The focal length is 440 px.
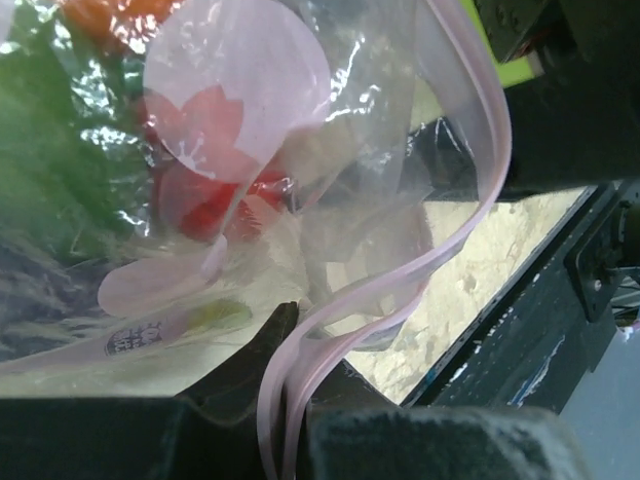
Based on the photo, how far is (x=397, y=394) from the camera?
255 millimetres

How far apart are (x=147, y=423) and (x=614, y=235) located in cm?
46.1

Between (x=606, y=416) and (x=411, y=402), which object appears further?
(x=606, y=416)

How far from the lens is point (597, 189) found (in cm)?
42.2

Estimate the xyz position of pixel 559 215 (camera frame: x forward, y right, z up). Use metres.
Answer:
(0.374, 0.203, 0.021)

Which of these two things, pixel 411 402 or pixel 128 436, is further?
pixel 411 402

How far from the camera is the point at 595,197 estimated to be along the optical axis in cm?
41.3

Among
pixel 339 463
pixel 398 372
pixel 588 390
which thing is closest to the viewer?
pixel 339 463

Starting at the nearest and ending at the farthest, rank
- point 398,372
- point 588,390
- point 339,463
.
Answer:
point 339,463 → point 398,372 → point 588,390

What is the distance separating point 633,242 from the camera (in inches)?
15.37

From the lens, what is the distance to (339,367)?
92 mm

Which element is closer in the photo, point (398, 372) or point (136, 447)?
point (136, 447)

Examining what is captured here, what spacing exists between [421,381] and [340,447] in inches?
10.06

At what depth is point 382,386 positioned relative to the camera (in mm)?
248

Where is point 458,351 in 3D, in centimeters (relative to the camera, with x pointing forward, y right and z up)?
(29.0, 9.1, -7.3)

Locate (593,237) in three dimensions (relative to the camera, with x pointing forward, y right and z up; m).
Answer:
(0.386, 0.239, 0.002)

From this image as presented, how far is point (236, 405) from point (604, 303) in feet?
1.39

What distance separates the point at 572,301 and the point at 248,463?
0.40 m

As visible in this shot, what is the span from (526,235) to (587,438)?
196 mm

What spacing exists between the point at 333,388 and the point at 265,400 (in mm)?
13

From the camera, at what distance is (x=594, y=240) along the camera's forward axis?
0.39 meters

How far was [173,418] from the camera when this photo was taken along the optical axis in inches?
1.30

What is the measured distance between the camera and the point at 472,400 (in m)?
0.29
